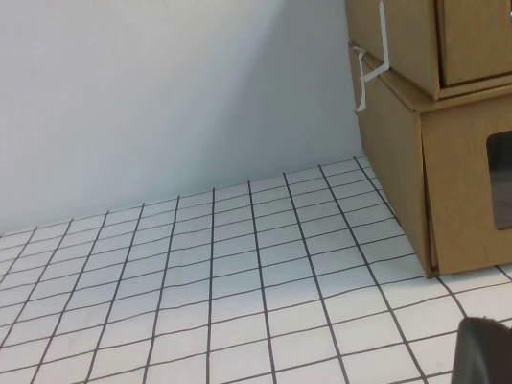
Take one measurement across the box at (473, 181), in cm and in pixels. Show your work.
Real size ≈ 13.9 cm
Endpoints: (473, 94), (473, 269)
Size in the image = 269 − 94 = 175 px
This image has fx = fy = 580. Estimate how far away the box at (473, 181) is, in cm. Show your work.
Distance from the camera = focal length × real size / size in the image = 580 × 13.9 / 175 = 46.1 cm
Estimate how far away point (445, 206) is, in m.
0.453
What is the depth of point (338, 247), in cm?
56.5
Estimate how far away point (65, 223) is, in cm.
79.5
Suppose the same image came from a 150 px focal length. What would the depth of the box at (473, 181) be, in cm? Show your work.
Distance from the camera = focal length × real size / size in the image = 150 × 13.9 / 175 = 11.9 cm
